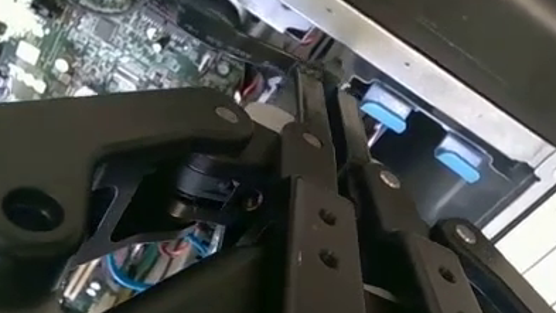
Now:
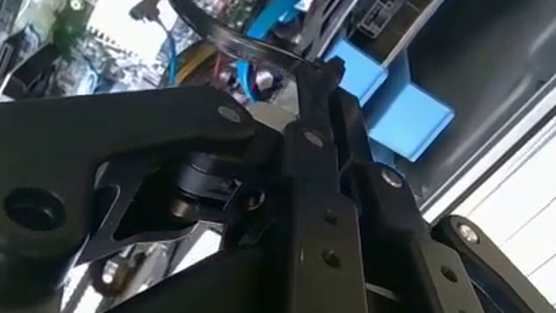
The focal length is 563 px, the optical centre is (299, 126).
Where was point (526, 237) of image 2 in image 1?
out of view
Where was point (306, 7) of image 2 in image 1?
hidden
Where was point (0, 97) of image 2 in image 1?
out of view
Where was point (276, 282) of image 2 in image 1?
on the gripper
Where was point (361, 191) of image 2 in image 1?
on the gripper
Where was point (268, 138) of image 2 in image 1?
on the gripper
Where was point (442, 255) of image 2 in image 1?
on the gripper
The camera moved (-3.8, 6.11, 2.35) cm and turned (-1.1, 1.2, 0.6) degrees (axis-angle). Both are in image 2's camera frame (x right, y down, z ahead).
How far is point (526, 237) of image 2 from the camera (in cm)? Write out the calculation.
In image 1: out of view, so can't triangulate
Estimated depth: about 42.0 cm
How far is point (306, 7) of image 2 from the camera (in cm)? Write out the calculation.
In image 1: hidden, so can't triangulate
Estimated depth: about 25.8 cm
